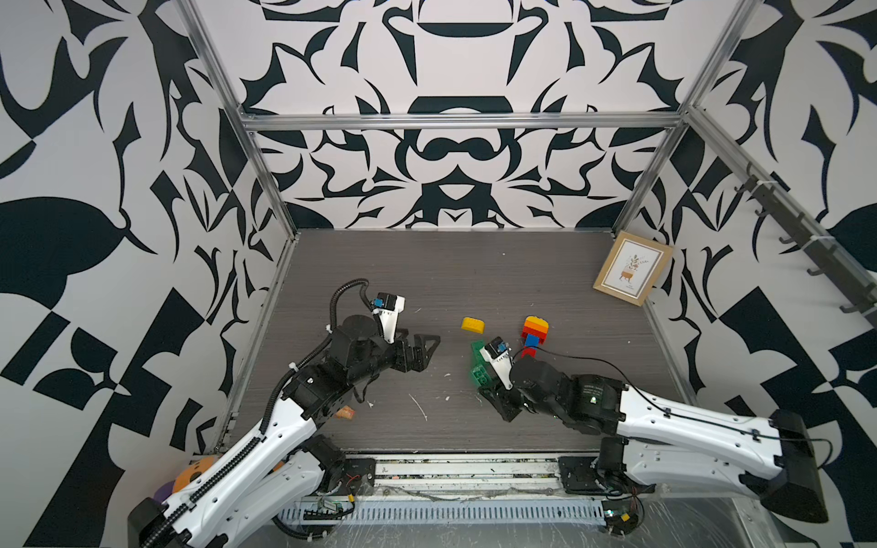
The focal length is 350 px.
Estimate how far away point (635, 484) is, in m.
0.638
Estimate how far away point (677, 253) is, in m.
0.969
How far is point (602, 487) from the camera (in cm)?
73.1
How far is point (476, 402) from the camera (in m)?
0.864
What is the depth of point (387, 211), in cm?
120.9
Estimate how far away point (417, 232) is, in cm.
125.2
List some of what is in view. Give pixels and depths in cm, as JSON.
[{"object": "aluminium base rail", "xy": [397, 476], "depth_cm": 76.6}, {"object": "wooden framed picture", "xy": [634, 264], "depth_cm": 100.9}, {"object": "white slotted cable duct", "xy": [569, 510], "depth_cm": 72.2}]
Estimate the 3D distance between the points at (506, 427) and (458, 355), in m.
0.214
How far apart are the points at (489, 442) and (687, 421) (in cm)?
44.6
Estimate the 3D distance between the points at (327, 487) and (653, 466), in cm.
59.7
